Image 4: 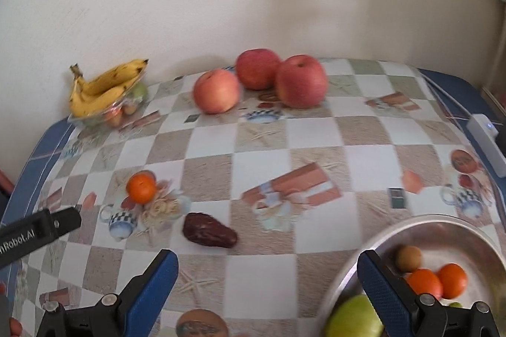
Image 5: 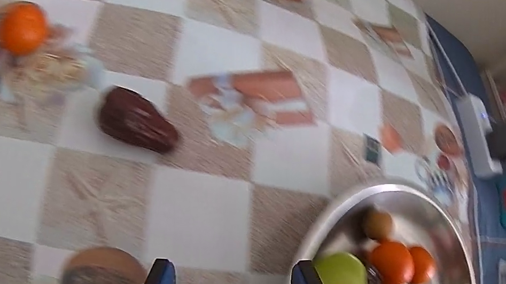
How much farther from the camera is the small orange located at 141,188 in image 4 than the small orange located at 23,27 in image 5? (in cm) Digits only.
7
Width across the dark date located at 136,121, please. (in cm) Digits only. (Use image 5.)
3
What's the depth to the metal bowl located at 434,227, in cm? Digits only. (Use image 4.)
17
